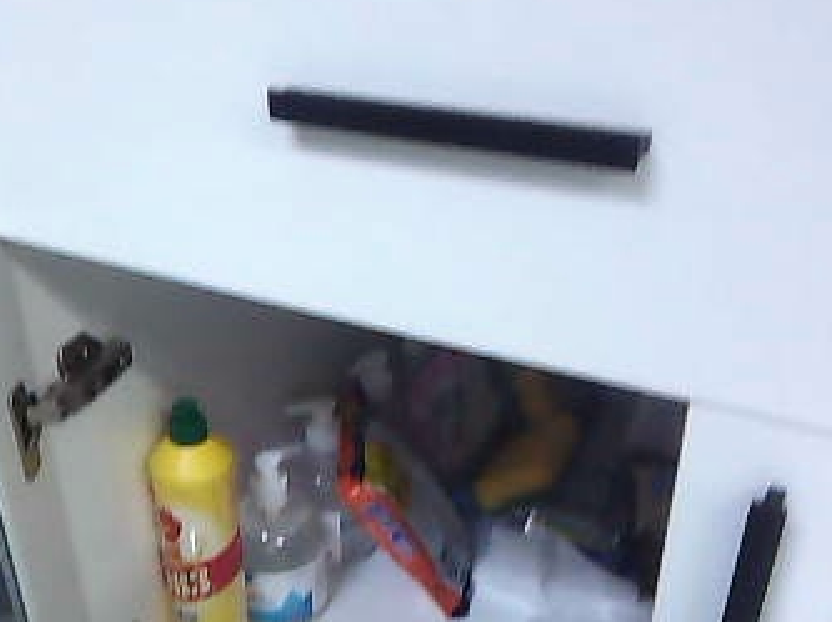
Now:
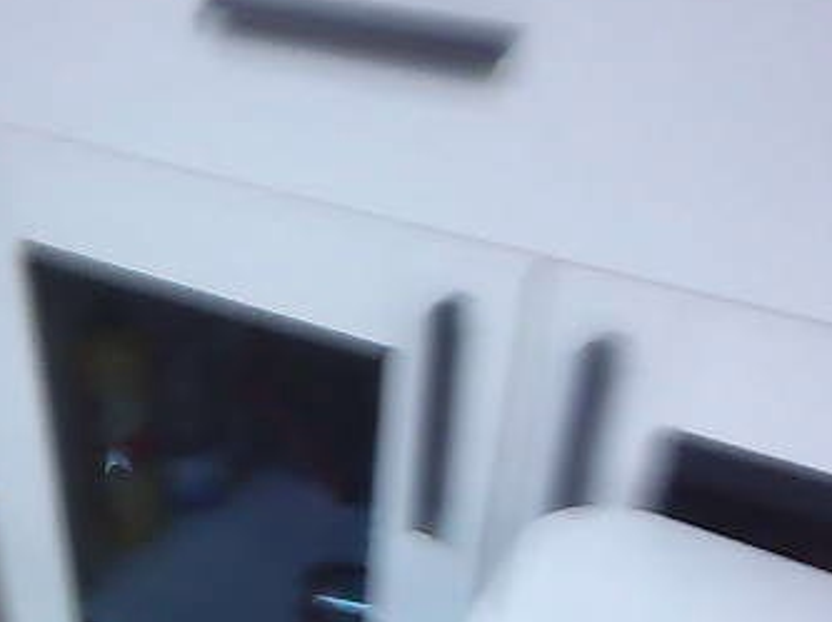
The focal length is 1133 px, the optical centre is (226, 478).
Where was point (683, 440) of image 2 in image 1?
out of view
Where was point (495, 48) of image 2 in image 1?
[614, 157]
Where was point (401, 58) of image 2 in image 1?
[501, 167]
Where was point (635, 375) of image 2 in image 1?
[809, 535]
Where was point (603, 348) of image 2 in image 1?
[766, 503]
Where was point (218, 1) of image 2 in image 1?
[283, 108]
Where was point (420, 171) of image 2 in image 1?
[529, 294]
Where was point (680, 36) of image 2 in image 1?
out of view
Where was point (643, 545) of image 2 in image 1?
out of view
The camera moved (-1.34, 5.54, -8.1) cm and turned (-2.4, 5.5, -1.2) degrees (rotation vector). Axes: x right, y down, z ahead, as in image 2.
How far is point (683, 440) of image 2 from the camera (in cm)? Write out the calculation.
Match in image 1: out of view, so can't triangulate
Depth by eye: about 53.8 cm
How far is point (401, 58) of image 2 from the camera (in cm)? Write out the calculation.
Match in image 1: (501, 167)
Lens distortion: small
Without the rotation = (501, 167) rotated by (2.4, -5.5, 1.2) degrees = (398, 126)
Parallax in y = 126 - 58 = 68 px
Pixels from centre = 126 - 478 = -352 px
Depth = (focal length * move down - pixels from centre * move ahead) / parallax = (1133 * 5.54 - (-352) * (-8.1)) / 68 = (6276.82 - 2851.2) / 68 = 3425.62 / 68 = 50.4 cm
